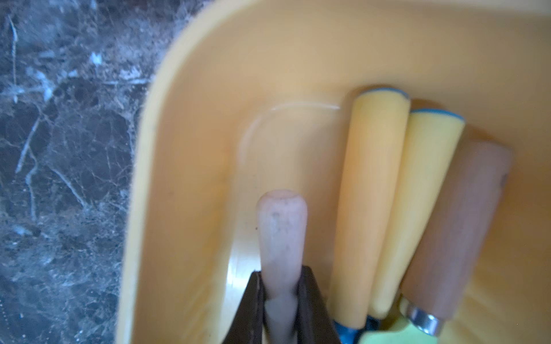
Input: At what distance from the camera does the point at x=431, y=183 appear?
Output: 9.2 cm
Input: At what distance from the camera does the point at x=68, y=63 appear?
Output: 13.2 cm
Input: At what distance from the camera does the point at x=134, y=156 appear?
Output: 13.2 cm
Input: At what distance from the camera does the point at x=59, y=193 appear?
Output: 14.0 cm
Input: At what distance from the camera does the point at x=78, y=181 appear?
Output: 13.7 cm
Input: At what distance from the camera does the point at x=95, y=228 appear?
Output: 13.9 cm
